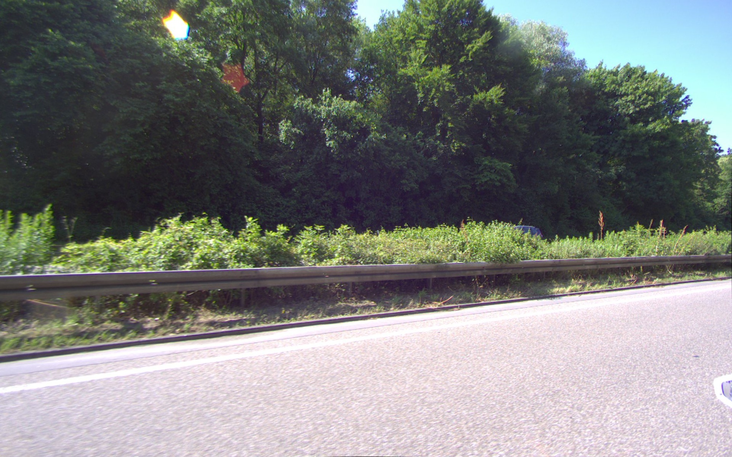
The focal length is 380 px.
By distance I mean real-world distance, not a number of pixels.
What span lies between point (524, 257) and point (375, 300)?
448cm

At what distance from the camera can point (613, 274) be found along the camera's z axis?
11.5 metres

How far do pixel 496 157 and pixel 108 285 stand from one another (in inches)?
1202

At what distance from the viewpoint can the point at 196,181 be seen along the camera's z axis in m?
21.0

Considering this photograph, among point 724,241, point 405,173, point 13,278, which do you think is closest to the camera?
point 13,278

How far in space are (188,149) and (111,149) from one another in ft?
15.7

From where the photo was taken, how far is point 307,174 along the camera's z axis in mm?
24362

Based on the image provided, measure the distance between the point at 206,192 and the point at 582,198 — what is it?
124ft

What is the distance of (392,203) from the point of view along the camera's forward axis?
95.2ft

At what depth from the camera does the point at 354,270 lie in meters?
7.02

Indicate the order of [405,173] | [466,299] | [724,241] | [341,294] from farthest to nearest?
[405,173] → [724,241] → [466,299] → [341,294]

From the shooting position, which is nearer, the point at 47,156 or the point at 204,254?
the point at 204,254

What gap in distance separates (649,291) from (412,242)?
628 centimetres

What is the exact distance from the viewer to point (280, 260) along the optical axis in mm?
6793

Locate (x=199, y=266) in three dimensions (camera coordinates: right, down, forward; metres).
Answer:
(-2.78, 0.56, 6.17)

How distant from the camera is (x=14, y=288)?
4588 mm

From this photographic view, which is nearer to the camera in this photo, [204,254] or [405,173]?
[204,254]

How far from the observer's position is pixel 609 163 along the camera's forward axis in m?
45.8

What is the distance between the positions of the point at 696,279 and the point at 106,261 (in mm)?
16379

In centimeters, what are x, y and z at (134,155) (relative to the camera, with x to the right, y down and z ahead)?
(-1051, -327, 1679)

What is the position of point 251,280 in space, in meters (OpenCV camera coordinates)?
(-1.87, 0.75, 5.99)

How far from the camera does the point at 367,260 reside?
7.48 metres
